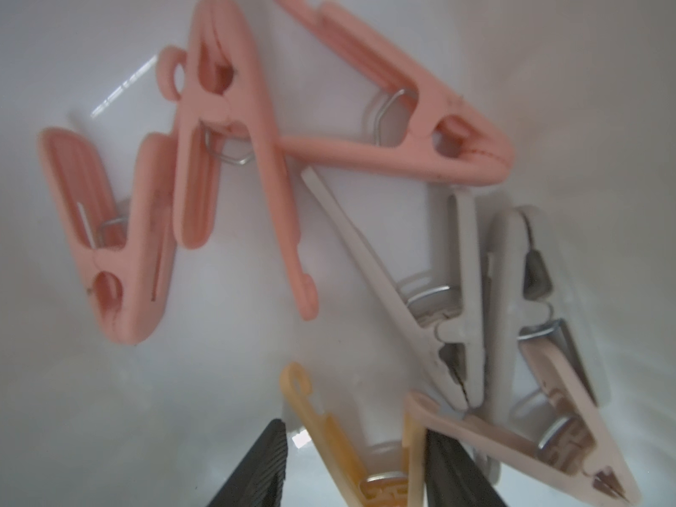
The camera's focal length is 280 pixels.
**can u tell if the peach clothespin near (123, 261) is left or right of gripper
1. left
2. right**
1

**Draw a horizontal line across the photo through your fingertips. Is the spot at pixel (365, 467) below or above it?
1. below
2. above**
1

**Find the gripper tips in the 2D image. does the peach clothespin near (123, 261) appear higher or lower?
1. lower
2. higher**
2

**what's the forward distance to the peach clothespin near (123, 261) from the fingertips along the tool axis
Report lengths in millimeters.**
9 mm.

